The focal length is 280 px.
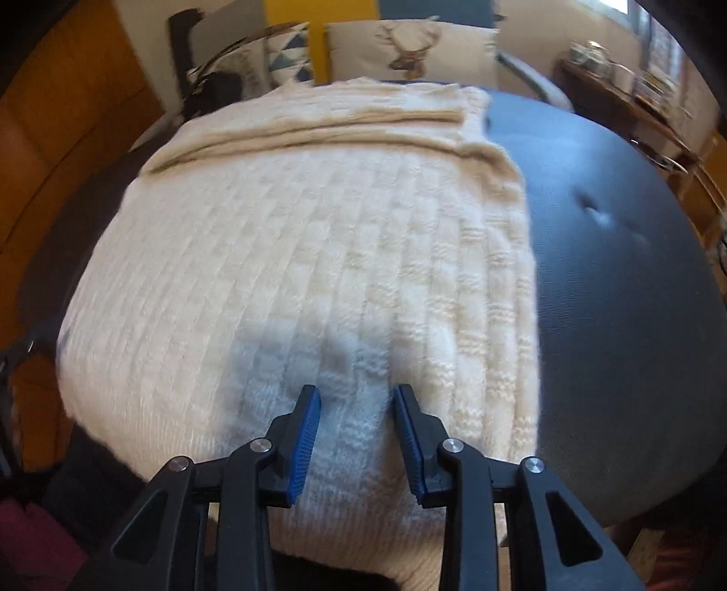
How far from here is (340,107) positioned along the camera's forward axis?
0.224m

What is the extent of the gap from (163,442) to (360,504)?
10.8 cm

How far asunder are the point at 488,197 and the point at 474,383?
0.135m

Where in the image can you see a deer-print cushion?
[409, 46]

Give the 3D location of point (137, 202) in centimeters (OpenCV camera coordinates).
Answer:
(-25.3, -12.9, 22.7)

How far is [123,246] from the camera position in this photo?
194mm

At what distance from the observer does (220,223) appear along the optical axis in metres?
0.186

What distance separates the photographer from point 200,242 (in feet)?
0.587

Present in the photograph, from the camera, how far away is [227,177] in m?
0.217

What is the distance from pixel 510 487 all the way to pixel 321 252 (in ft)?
0.480

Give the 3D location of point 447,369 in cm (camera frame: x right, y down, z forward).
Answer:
(3.9, 2.4, 11.8)

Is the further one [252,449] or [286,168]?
[286,168]

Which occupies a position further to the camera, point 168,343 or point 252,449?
point 168,343

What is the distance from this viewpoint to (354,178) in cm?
19.3

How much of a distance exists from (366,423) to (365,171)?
178mm

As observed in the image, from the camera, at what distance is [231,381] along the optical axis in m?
0.127

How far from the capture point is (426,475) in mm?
68

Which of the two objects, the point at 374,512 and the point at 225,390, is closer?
the point at 374,512
